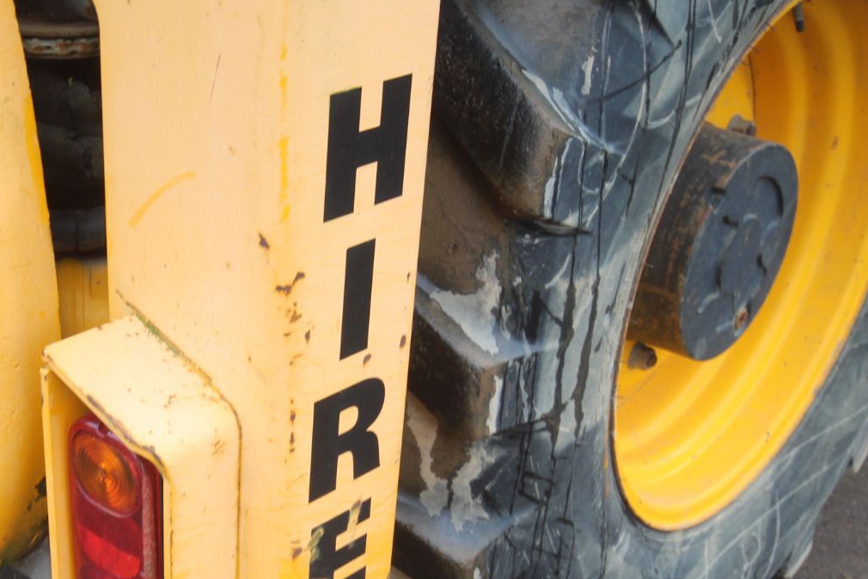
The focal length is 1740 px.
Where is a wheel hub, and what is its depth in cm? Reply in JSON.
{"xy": [717, 245], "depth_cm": 181.7}
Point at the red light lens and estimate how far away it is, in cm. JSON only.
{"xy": [115, 536], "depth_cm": 140.4}
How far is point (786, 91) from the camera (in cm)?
201.8
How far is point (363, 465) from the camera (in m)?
1.412
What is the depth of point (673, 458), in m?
2.086
